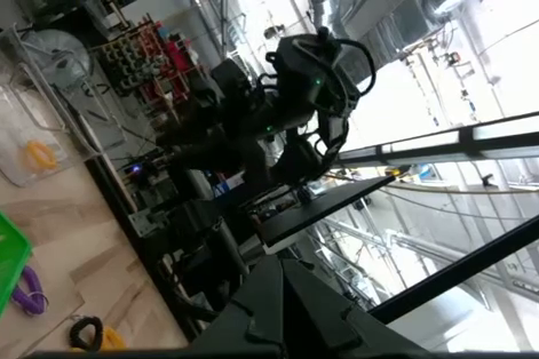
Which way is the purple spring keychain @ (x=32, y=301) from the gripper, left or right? left
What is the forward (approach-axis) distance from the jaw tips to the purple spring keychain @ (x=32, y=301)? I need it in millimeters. 224
